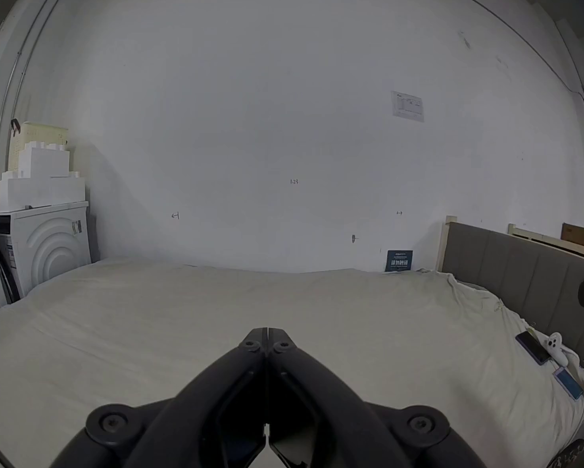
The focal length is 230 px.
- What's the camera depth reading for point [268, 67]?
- Approximately 101.3 cm
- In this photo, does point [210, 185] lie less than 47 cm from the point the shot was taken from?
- No
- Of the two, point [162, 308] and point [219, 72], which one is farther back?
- Point [219, 72]
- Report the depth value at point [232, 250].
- Approximately 117.7 cm
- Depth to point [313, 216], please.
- Approximately 117.2 cm
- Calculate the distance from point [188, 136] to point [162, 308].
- Approximately 89.7 cm
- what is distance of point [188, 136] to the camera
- Approximately 105.8 cm
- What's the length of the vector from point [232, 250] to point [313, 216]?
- Approximately 46.9 cm
